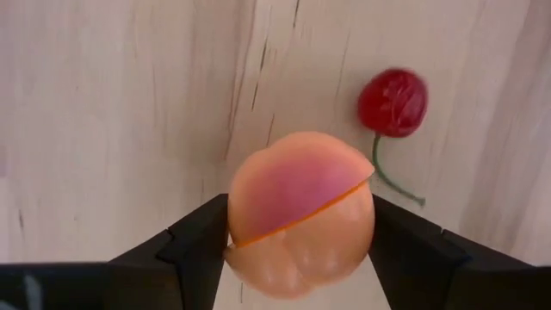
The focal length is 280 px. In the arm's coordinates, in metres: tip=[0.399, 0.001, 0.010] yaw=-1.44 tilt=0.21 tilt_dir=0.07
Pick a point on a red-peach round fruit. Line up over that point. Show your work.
Red-peach round fruit: pixel (301, 207)
Where the gripper would land: (300, 204)
Gap right in the image ≈ -0.003 m
Gap up in the image ≈ 0.008 m
Image right, in the arm's axes = (cos(yaw), sin(yaw)) = (cos(-1.44), sin(-1.44)) = (0.130, -0.991)
Image up, in the arm's axes = (-sin(yaw), cos(yaw)) = (0.991, 0.130)
Move = gap right × image right + gap up × image up = -0.003 × (0.130, -0.991) + 0.008 × (0.991, 0.130) = (0.008, 0.004) m
Goal = tip + move = (0.399, 0.001) + (0.008, 0.004) = (0.407, 0.005) m
Length of the move = √(0.008² + 0.004²) = 0.009 m
Lined up already (within 0.02 m)? 0.009 < 0.02, so yes
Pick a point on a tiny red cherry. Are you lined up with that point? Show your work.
Tiny red cherry: pixel (391, 102)
Where the gripper would land: (300, 204)
Gap right in the image ≈ 0.033 m
Gap up in the image ≈ 0.040 m
Image right, in the arm's axes = (cos(yaw), sin(yaw)) = (cos(-1.44), sin(-1.44)) = (0.130, -0.991)
Image up, in the arm's axes = (-sin(yaw), cos(yaw)) = (0.991, 0.130)
Move = gap right × image right + gap up × image up = 0.033 × (0.130, -0.991) + 0.040 × (0.991, 0.130) = (0.044, -0.028) m
Goal = tip + move = (0.399, 0.001) + (0.044, -0.028) = (0.443, -0.027) m
Length of the move = √(0.044² + (-0.028)²) = 0.052 m
Lined up (within 0.02 m)? 0.052 ≥ 0.02, so no
